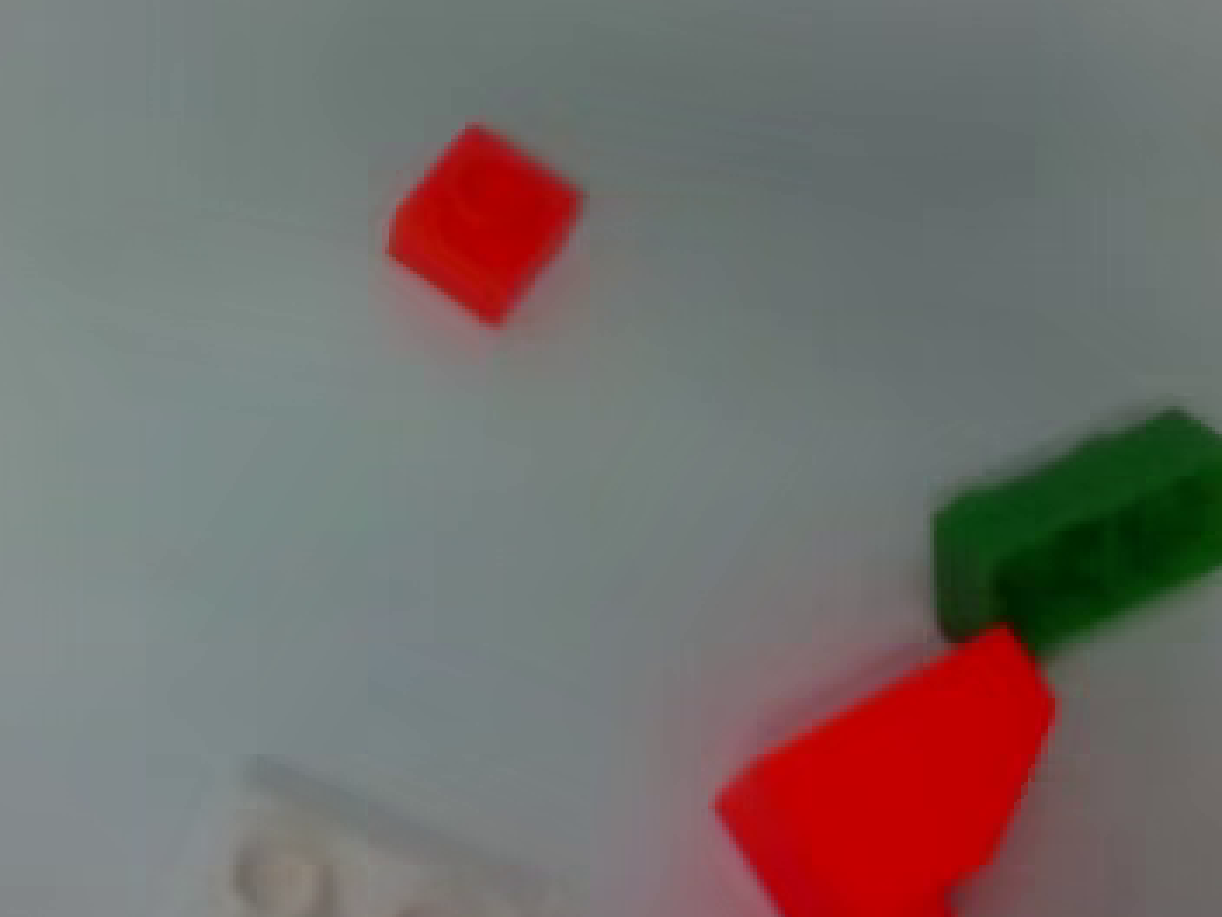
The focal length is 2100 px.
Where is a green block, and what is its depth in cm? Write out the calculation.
Position in the image: (1088, 522)
Endpoints: (1053, 455), (1120, 615)
Apparent span = √((1120 - 1053)² + (615 - 455)²) = 173 px
True span ≈ 1.8 cm
Depth = focal length × true span / apparent span = 2100 × 1.8 / 173 = 21.8 cm
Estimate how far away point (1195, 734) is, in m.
0.22
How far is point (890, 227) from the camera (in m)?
0.25
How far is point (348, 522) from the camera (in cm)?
22.5
